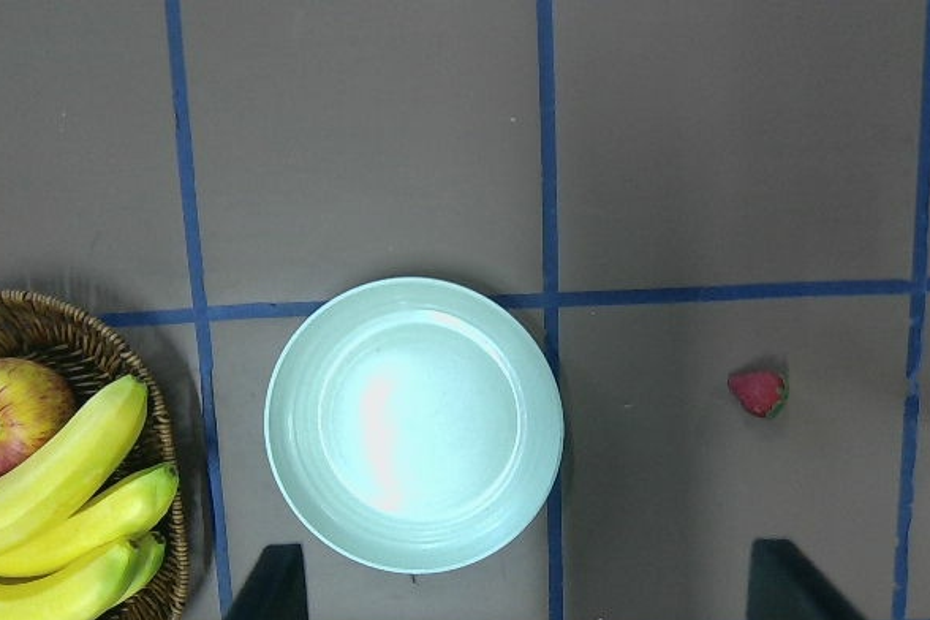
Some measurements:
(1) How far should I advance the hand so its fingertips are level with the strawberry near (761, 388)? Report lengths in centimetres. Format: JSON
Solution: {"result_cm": 31.7}
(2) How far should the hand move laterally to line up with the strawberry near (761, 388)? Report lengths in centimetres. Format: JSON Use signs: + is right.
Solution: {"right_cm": 16.6}
